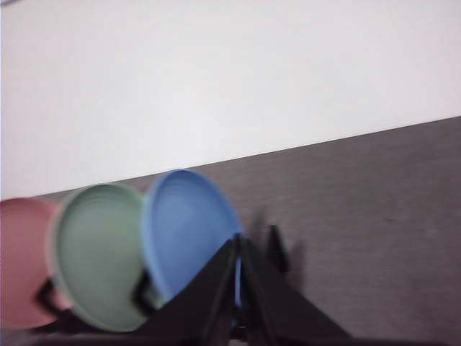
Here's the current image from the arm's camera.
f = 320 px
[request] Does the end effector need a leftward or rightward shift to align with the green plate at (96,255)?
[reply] left
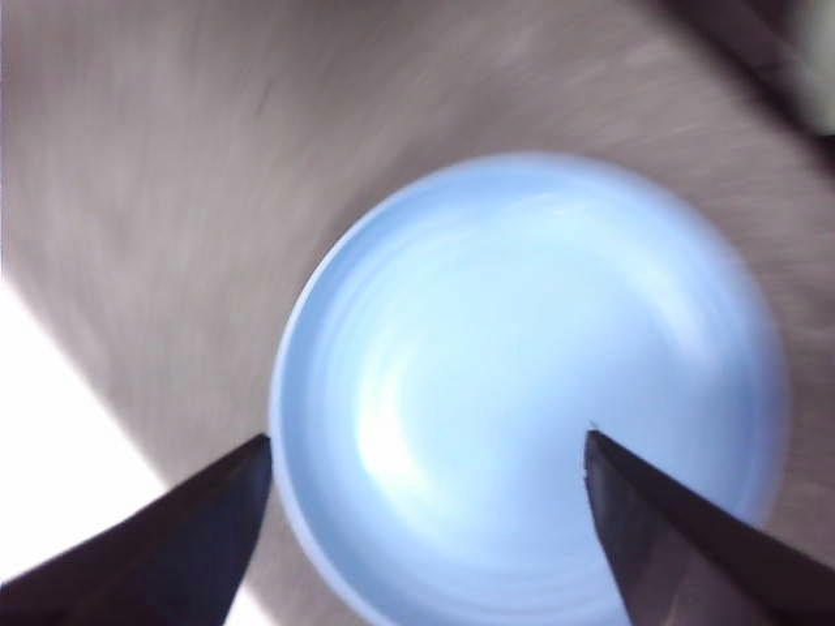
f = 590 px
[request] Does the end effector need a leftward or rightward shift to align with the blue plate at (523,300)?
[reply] right
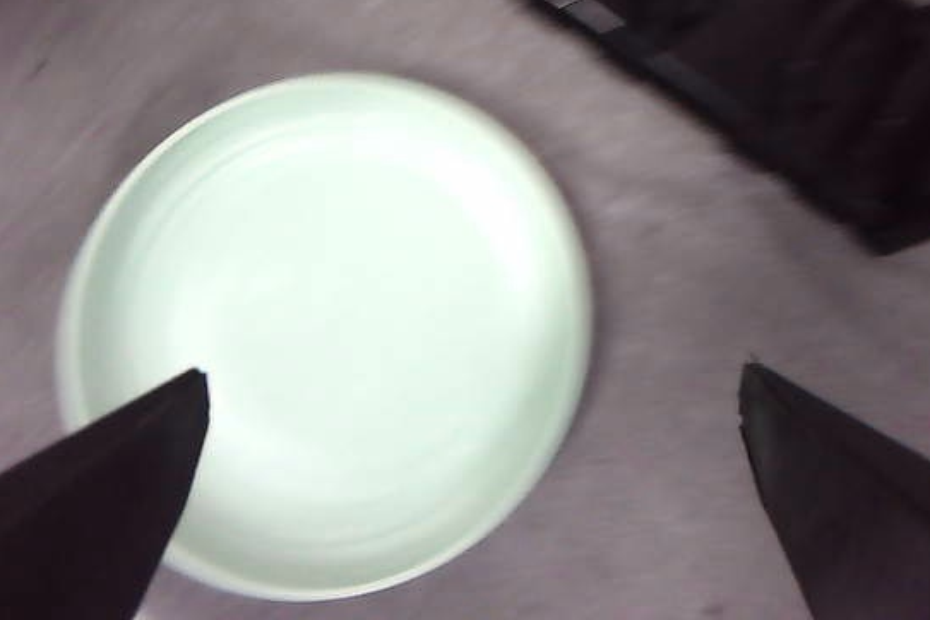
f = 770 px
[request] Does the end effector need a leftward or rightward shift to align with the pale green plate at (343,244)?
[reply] left
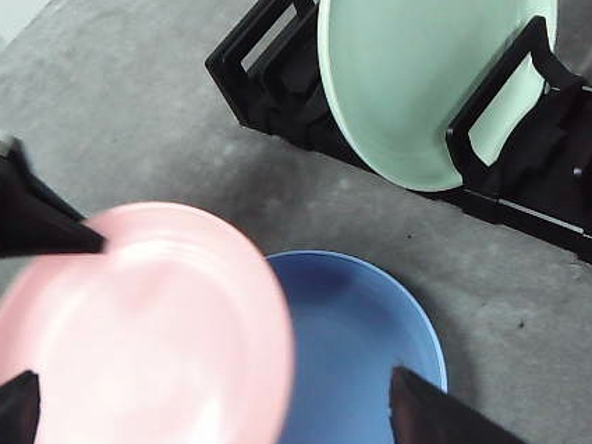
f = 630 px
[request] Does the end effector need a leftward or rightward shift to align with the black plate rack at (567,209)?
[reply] right
